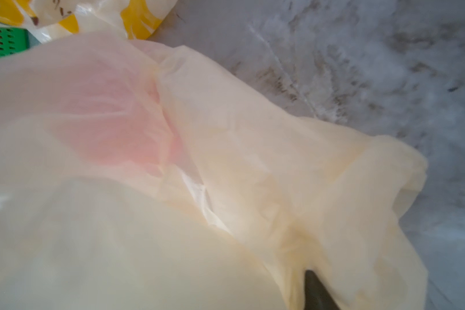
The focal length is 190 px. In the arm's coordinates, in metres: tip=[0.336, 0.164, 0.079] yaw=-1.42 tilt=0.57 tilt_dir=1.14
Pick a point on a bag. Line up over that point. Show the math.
Bag: at (53, 19)
Going straight down, the gripper lands at: (298, 230)
Gap right in the picture ~ -0.171 m
Gap up in the picture ~ 0.145 m
Picture right, in the arm's axes = (cos(yaw), sin(yaw)) = (cos(-1.42), sin(-1.42)) = (0.150, -0.989)
Picture up, in the arm's axes = (-sin(yaw), cos(yaw)) = (0.989, 0.150)
Move = gap right * picture right + gap up * picture up = -0.171 * (0.150, -0.989) + 0.145 * (0.989, 0.150) = (0.118, 0.191) m
Target = tip + move = (0.336, 0.164) + (0.118, 0.191) = (0.454, 0.355) m
Distance to move = sqrt(0.118**2 + 0.191**2) = 0.225 m
Lined up already (within 0.02 m)? 0.225 >= 0.02, so no
